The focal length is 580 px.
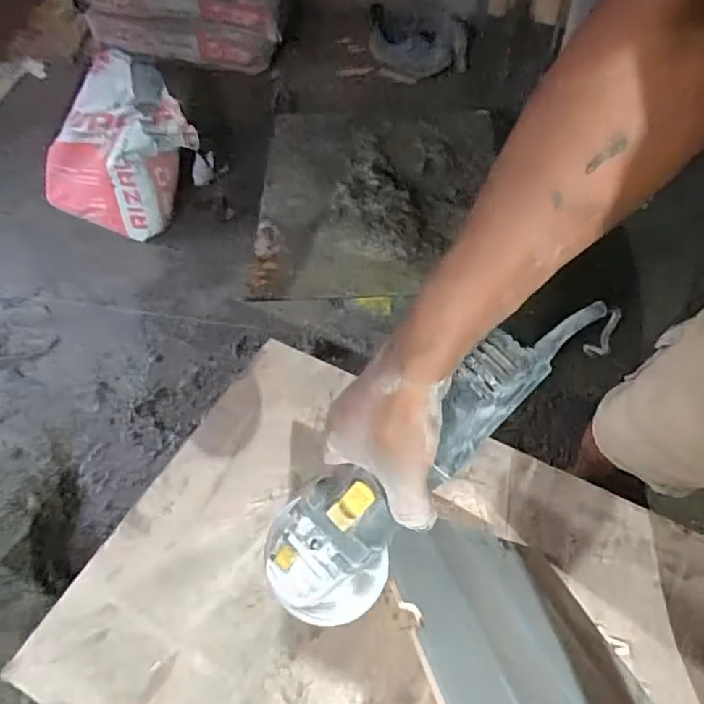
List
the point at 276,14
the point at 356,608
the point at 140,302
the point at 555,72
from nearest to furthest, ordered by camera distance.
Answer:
1. the point at 555,72
2. the point at 356,608
3. the point at 140,302
4. the point at 276,14

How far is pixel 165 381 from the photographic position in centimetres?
135.9

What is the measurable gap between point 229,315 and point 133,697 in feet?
2.906

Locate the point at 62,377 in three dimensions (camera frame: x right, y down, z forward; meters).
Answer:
(-0.665, 0.063, 1.375)

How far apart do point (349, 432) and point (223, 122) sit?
156.6 centimetres

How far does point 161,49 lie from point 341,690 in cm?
207.0

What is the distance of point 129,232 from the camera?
1.608 metres

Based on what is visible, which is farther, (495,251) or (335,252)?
(335,252)

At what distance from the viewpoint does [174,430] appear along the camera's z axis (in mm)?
1299

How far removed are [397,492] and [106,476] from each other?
1019 millimetres

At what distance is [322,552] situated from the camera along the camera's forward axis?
38.3 centimetres

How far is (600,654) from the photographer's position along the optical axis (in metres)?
0.583

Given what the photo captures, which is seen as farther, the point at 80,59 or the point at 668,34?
the point at 80,59

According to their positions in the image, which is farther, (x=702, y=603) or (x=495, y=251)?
(x=702, y=603)

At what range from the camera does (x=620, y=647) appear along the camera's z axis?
0.666m

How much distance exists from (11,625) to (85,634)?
368 mm

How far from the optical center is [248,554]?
76.2cm

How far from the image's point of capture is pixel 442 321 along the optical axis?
33.5cm

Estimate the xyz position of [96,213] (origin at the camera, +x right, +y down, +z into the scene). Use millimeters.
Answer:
(-675, -364, 1604)

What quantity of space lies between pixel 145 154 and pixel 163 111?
4.56 inches

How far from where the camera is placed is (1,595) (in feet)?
3.316

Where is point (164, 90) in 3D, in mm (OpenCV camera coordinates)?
(-466, -649, 1514)

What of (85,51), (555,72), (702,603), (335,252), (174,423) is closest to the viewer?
(555,72)
